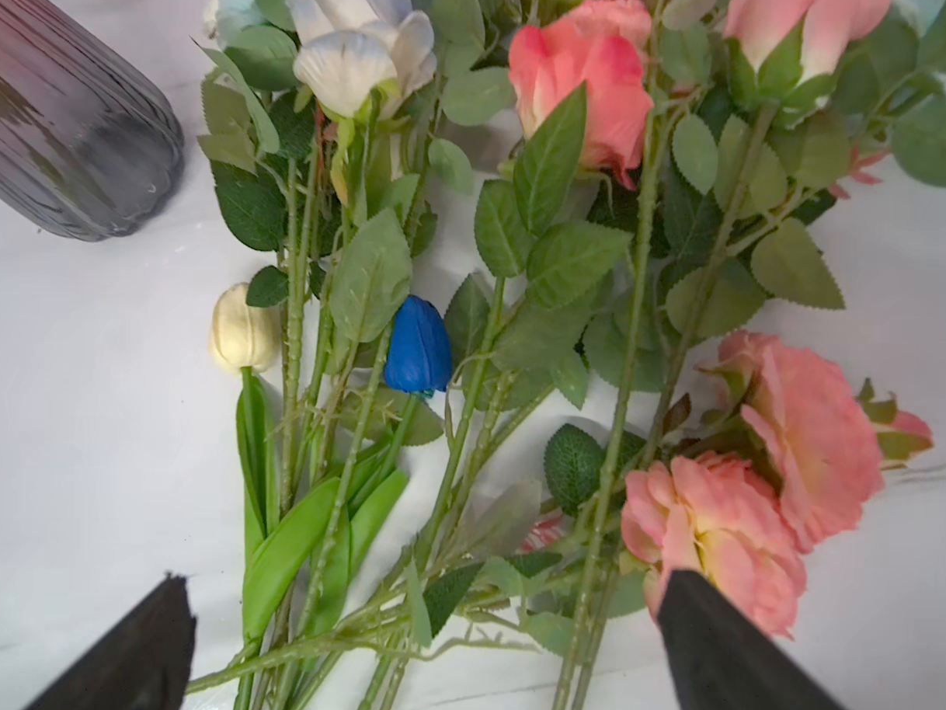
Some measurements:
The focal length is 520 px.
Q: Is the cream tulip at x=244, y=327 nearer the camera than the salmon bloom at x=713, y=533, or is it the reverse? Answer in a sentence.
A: Checking the cream tulip at x=244, y=327 against the salmon bloom at x=713, y=533, the one with less depth is the salmon bloom.
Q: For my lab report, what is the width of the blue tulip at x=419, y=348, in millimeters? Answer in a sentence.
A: The span of the blue tulip at x=419, y=348 from edge to edge is 29 mm.
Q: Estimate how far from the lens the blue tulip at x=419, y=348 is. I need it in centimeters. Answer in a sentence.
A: The depth of the blue tulip at x=419, y=348 is 24.2 cm.
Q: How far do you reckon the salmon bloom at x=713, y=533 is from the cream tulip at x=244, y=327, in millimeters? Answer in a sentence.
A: The direct distance between the salmon bloom at x=713, y=533 and the cream tulip at x=244, y=327 works out to 217 mm.
